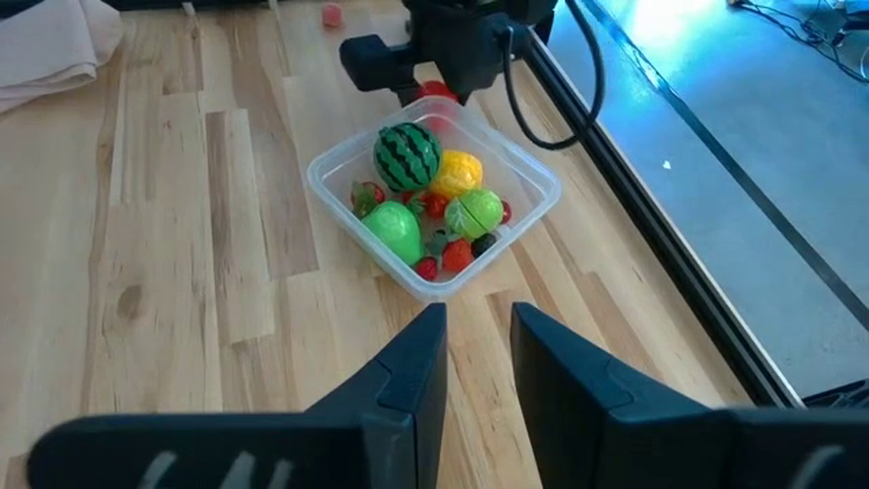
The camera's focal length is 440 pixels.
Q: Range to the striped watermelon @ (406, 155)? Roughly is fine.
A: 15 in.
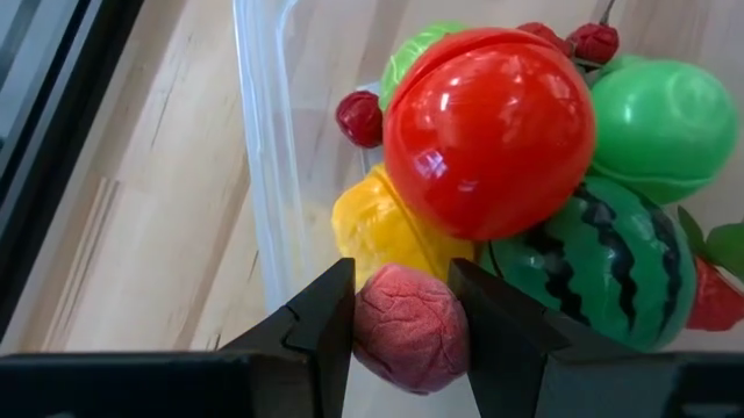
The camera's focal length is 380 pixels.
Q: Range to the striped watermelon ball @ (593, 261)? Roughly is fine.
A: 4 in.
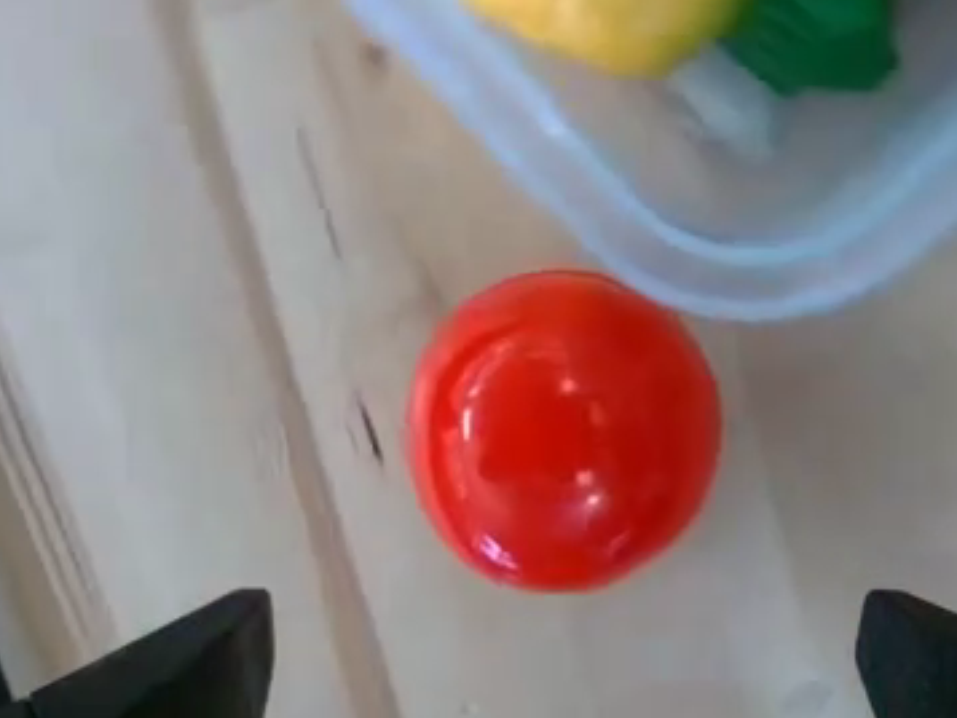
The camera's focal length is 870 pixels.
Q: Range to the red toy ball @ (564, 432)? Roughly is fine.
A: 5 in.
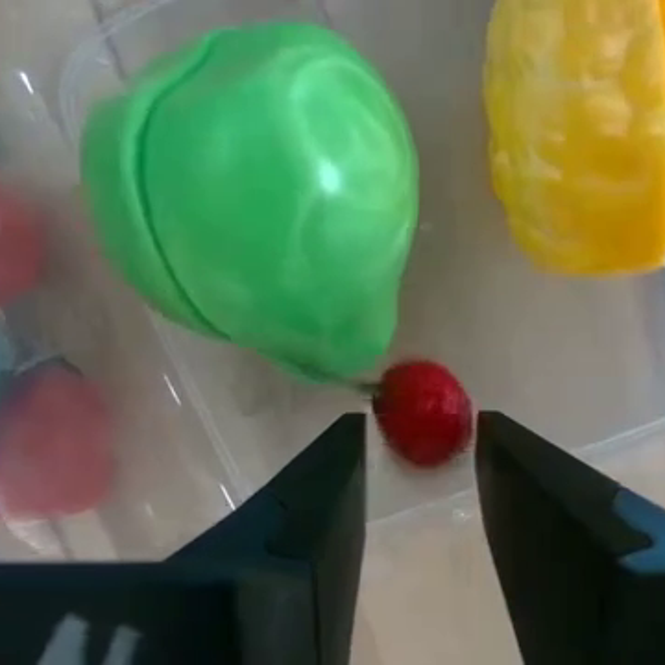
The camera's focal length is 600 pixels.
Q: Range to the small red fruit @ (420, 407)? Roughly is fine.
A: 5 in.
